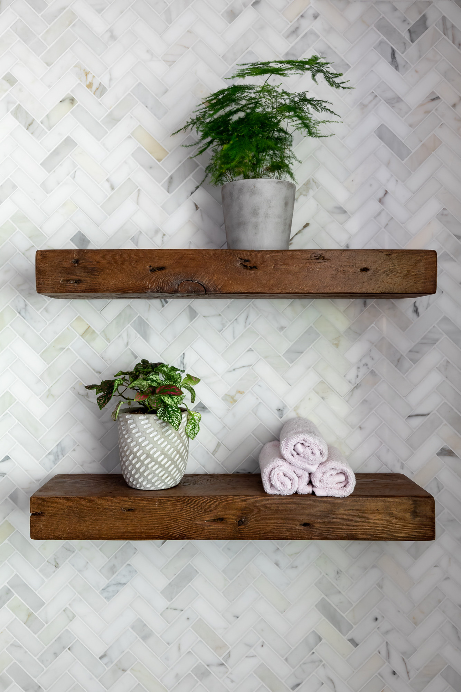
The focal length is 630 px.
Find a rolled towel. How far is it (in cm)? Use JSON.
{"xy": [333, 476], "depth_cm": 95.5}
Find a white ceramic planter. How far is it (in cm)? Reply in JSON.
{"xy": [151, 450], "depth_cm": 95.9}
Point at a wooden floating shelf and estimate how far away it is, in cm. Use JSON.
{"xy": [229, 509], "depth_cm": 94.7}
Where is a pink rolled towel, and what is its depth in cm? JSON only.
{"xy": [302, 444], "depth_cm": 95.6}
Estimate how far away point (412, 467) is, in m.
1.088
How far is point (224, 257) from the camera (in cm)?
93.0
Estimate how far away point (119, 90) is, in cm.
108.6
